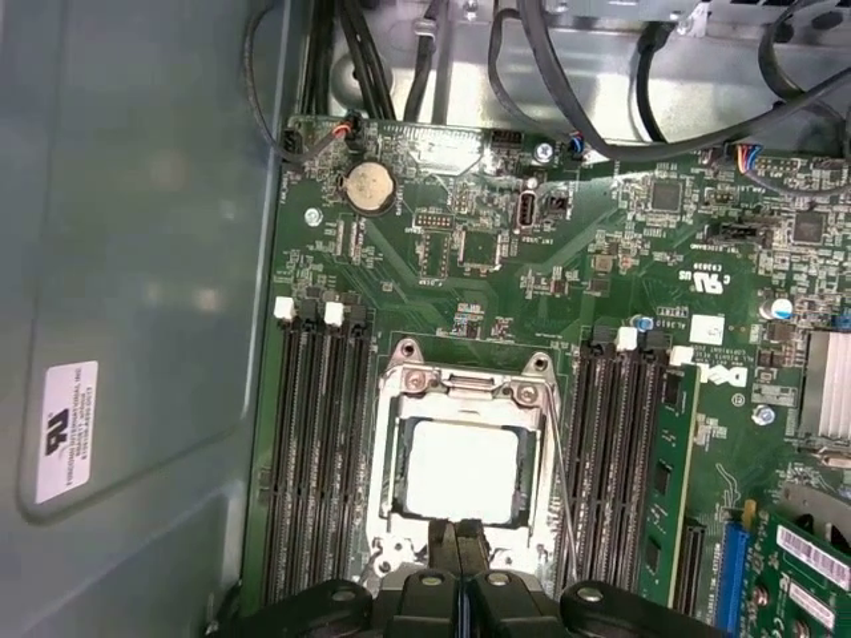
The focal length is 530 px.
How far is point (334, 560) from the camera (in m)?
0.23
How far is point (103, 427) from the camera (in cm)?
13.1
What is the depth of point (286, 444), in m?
0.22
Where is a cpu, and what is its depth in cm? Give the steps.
Pixel: (462, 468)
Opposite edges: (405, 466), (517, 478)
Size in the image = sqrt((517 - 405)^2 + (478 - 466)^2) = 113 px
True size ≈ 4.5 cm
Depth = focal length * true size / size in the image = 530 * 4.5 / 113 = 21.1 cm
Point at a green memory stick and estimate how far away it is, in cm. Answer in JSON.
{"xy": [672, 465], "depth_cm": 19.5}
